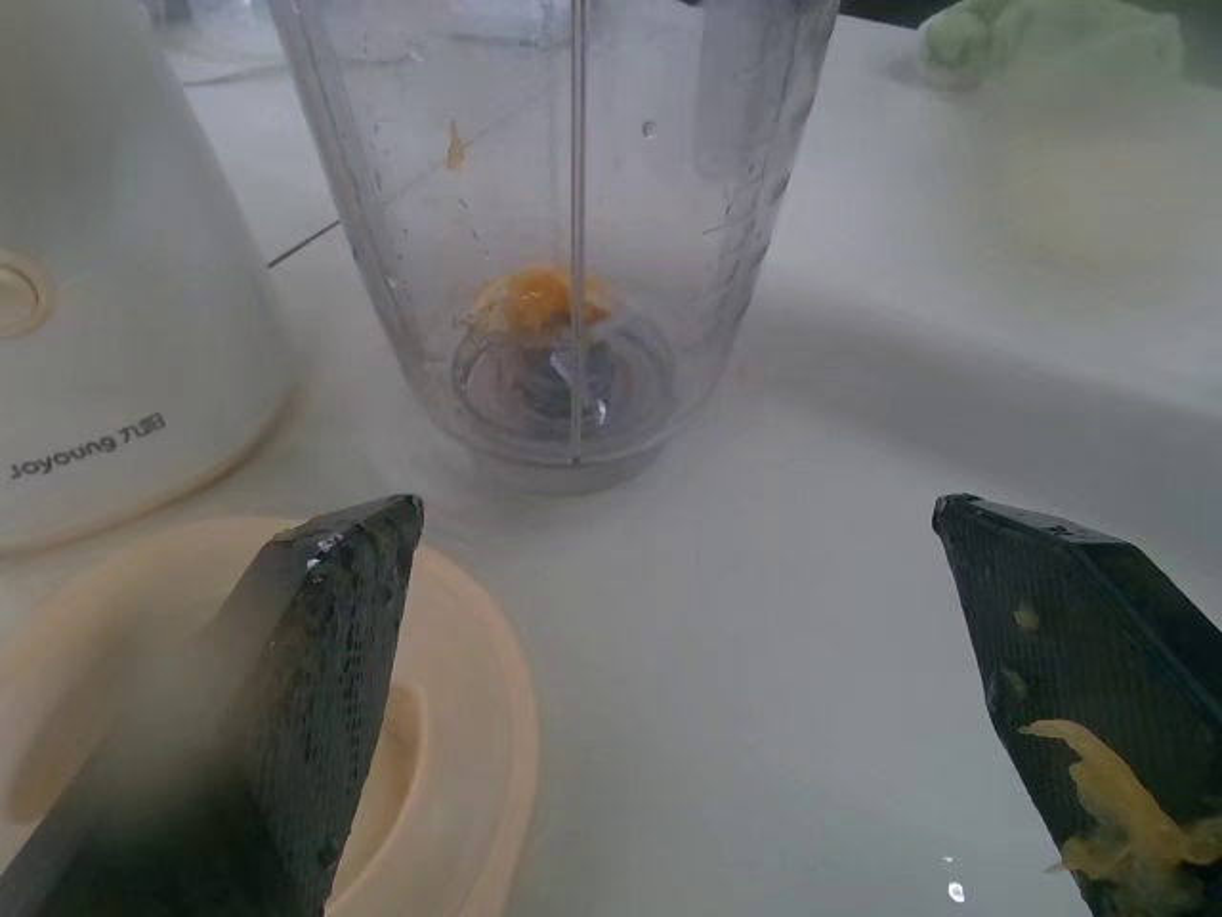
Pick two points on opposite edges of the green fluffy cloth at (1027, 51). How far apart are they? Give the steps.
Real size ≈ 14.9 cm
Edges: (921, 51), (1182, 51)
Size in the image = 1182 - 921 = 261 px
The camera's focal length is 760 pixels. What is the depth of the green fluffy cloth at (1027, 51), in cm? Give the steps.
Depth = focal length · real size / size in the image = 760 · 14.9 / 261 = 43.4 cm
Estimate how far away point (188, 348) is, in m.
0.22
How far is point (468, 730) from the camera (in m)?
0.16
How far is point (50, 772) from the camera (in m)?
0.17
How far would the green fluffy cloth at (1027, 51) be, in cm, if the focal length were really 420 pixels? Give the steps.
Depth = focal length · real size / size in the image = 420 · 14.9 / 261 = 24.0 cm
